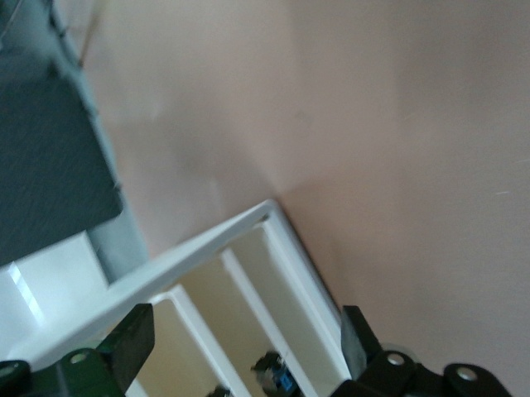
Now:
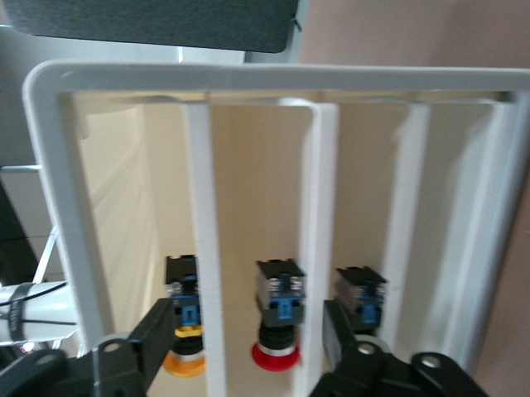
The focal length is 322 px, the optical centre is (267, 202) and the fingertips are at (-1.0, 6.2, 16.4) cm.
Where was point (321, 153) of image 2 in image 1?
[188, 314]
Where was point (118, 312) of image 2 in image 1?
out of view
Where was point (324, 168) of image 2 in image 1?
[195, 321]
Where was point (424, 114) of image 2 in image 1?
[230, 254]
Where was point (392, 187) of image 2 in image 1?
[244, 296]
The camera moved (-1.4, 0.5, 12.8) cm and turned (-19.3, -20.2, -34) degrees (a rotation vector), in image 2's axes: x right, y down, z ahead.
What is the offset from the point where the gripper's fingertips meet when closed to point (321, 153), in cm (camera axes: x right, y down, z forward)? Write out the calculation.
In image 1: (188, 314)
Lens distortion: small
Corrected for the turn = (188, 314) rotated by (19.3, 20.2, 34) degrees = (284, 178)
Disparity in x = 284 - 321 = -37 px
Pixels from centre = 284 - 267 = 17 px
Depth = (focal length * move right - pixels from centre * move ahead) / disparity = (322 * (-1.4) - 17 * 12.8) / (-37) = (-450.8 - 217.6) / (-37) = -668.4 / (-37) = 18.1 cm
Right of the camera = (x - centre x) * depth / focal length = (321 - 267) * 18.1 / 322 = 3.0 cm
Down from the camera = (y - centre y) * depth / focal length = (153 - 202) * 18.1 / 322 = -2.8 cm
From the fingertips = (right, down, depth) - fingertips = (3.0, -2.8, 18.1) - (-1.0, 6.2, 16.4) = (4.0, -9.0, 1.7) cm
Between the fingers? no
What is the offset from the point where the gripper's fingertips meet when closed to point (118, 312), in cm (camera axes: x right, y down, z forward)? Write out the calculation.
In image 1: out of view, so can't triangulate
Depth by eye ~ 19.7 cm
Right of the camera = (x - centre x) * depth / focal length = (118 - 267) * 19.7 / 322 = -9.1 cm
Down from the camera = (y - centre y) * depth / focal length = (312 - 202) * 19.7 / 322 = 6.7 cm
From the fingertips = (right, down, depth) - fingertips = (-9.1, 6.7, 19.7) - (-1.0, 6.2, 16.4) = (-8.1, 0.5, 3.3) cm
Between the fingers? no
